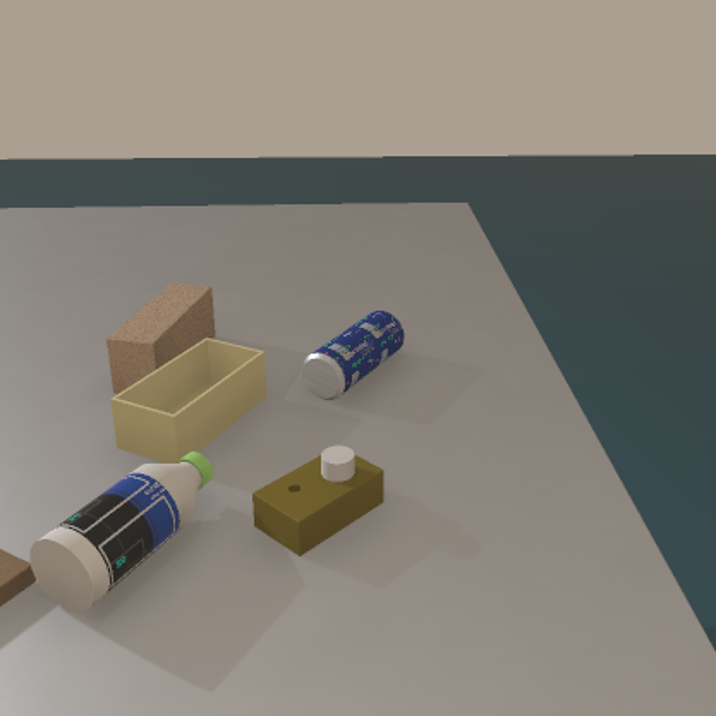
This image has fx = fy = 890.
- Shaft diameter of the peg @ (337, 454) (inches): 1.1 inches
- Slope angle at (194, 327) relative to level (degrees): 90 deg
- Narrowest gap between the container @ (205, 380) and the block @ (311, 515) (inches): 4.6 inches
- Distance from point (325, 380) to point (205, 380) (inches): 5.3 inches
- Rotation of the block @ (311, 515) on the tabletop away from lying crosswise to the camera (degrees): 45 deg
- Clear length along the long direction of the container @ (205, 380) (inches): 5.4 inches
